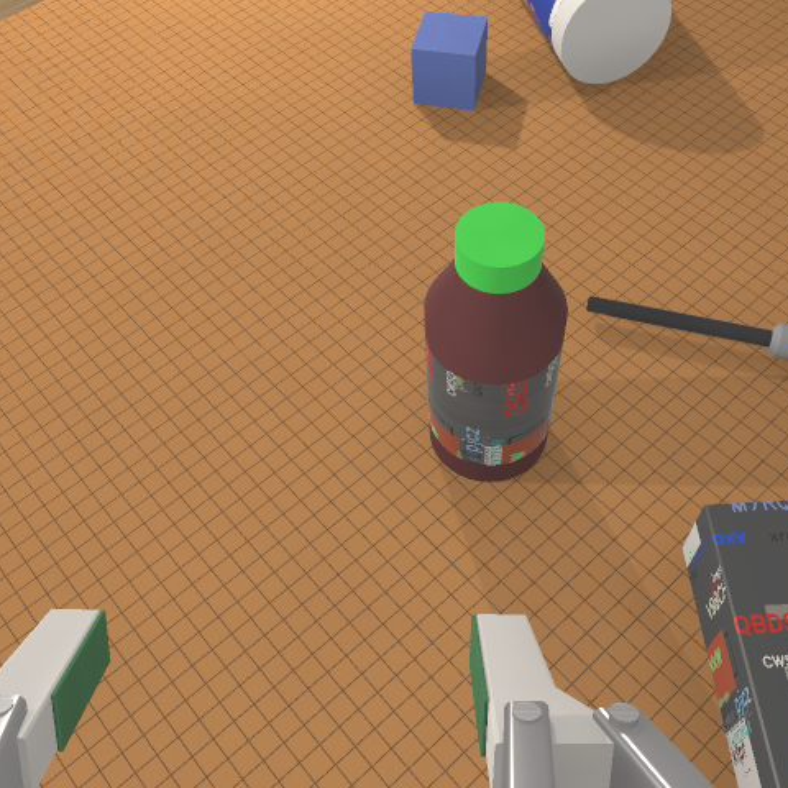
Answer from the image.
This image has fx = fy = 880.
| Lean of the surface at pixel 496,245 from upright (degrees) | 90 |
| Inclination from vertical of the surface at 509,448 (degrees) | 0 |
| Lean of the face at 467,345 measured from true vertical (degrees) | 29 |
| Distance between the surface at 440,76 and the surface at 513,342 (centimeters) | 26.0 |
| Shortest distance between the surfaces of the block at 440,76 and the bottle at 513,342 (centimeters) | 19.6 |
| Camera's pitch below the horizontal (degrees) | 56 |
